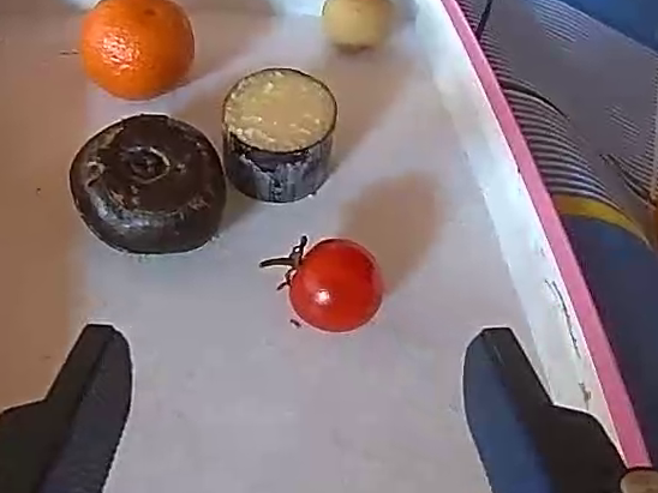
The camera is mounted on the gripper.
If the photo were rotated 180 degrees, which side of the dark round fruit at pixel (150,190) would the cherry tomato at pixel (330,282) be on, left or right?
Left
Would swinging the camera right bring the dark round fruit at pixel (150,190) closer to the middle of the image?
No
Suppose the image is mirrored top-to-bottom; is the cherry tomato at pixel (330,282) then positioned lower in it than the dark round fruit at pixel (150,190)?
No
